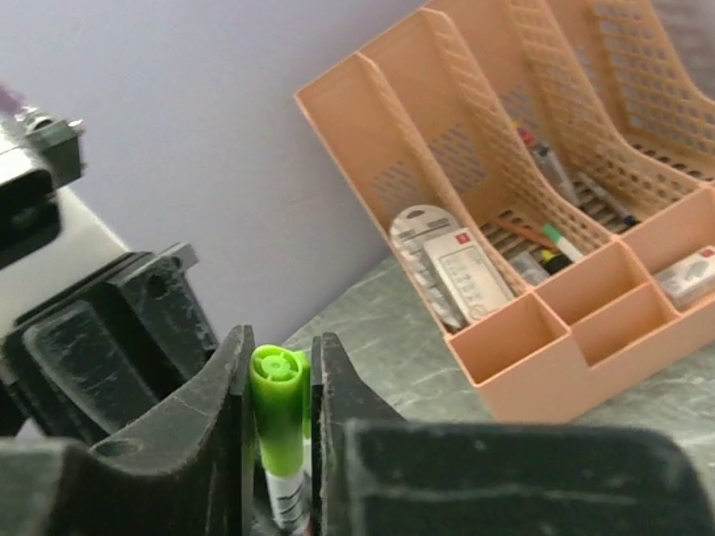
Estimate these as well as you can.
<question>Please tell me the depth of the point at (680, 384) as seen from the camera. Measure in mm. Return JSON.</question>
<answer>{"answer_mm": 464}</answer>
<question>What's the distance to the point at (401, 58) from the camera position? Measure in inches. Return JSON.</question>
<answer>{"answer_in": 24.7}</answer>
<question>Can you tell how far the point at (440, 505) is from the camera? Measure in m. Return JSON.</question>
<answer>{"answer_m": 0.032}</answer>
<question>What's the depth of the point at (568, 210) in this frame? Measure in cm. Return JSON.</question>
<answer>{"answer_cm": 56.0}</answer>
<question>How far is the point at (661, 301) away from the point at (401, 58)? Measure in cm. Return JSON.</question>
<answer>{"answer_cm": 35.6}</answer>
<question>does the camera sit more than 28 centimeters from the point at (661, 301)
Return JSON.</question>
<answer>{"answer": true}</answer>
